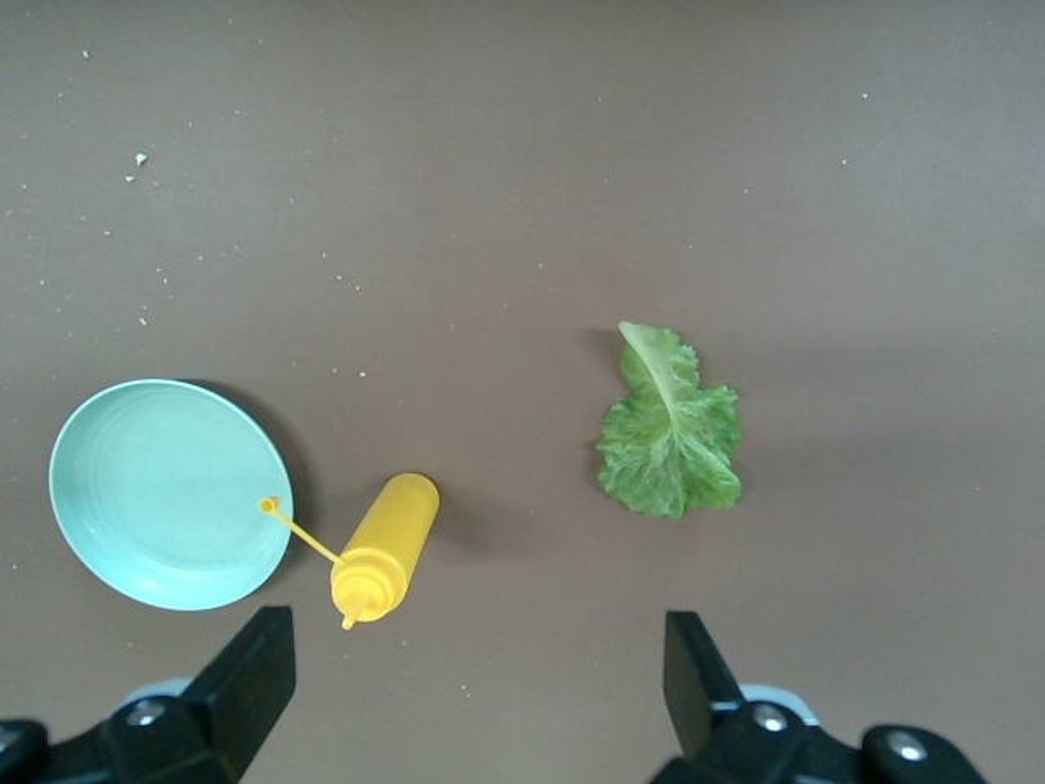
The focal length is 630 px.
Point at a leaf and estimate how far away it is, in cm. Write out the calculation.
Pixel: (670, 440)
Edges: (661, 515), (688, 347)
Size in pixels = √((688 - 661)² + (515 - 347)²) = 170 px
Actual size ≈ 13.8 cm
Depth = focal length · actual size / size in pixels = 630 · 13.8 / 170 = 51.1 cm
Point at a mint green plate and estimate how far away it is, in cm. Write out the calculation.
Pixel: (165, 469)
Edges: (50, 479), (291, 509)
Size in pixels = √((291 - 50)² + (509 - 479)²) = 243 px
Actual size ≈ 19.5 cm
Depth = focal length · actual size / size in pixels = 630 · 19.5 / 243 = 50.6 cm
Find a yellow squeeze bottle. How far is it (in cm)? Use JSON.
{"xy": [371, 572], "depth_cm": 37.7}
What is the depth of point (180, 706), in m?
0.11
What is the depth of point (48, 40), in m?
0.46
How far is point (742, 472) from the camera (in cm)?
51.5
